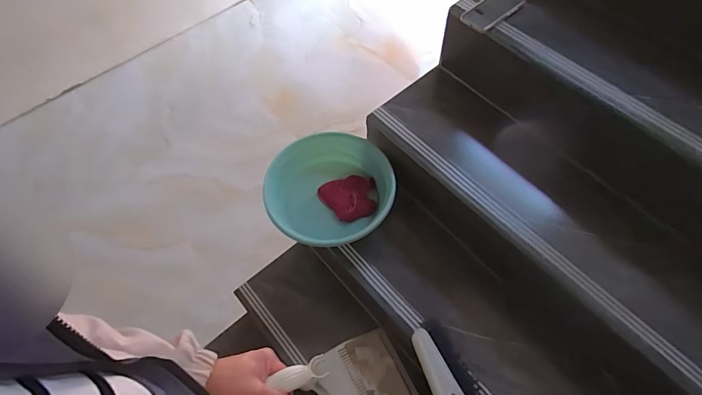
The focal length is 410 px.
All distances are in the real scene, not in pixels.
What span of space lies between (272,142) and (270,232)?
524mm

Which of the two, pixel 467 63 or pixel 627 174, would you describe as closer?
pixel 627 174

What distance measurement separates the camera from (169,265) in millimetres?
2068

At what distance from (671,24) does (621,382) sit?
33.63 inches

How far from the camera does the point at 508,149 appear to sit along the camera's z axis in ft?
3.695

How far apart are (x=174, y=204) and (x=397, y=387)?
1.609 metres

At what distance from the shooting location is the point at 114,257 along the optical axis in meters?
2.048

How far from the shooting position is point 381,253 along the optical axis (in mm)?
1268

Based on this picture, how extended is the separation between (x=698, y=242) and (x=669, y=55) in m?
0.445

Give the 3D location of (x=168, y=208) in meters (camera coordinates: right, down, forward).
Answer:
(-0.978, 0.057, 2.212)

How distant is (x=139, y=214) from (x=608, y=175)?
6.917ft

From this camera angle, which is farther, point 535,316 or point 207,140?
point 207,140

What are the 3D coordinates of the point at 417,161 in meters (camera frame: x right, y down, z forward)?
(0.183, -0.100, 1.134)

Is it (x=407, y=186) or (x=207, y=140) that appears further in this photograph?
(x=207, y=140)

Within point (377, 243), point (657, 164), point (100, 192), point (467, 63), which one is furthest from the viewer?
point (100, 192)

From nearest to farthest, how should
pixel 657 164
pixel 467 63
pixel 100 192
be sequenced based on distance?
pixel 657 164
pixel 467 63
pixel 100 192

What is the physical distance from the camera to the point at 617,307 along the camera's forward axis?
0.879m

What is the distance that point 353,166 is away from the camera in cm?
123.7

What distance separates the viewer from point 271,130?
2367mm

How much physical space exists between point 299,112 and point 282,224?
1567 mm

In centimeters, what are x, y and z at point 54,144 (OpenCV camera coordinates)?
(-157.6, -27.9, 218.6)

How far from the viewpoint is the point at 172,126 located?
236.2 cm

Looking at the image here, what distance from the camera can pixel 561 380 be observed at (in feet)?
3.285
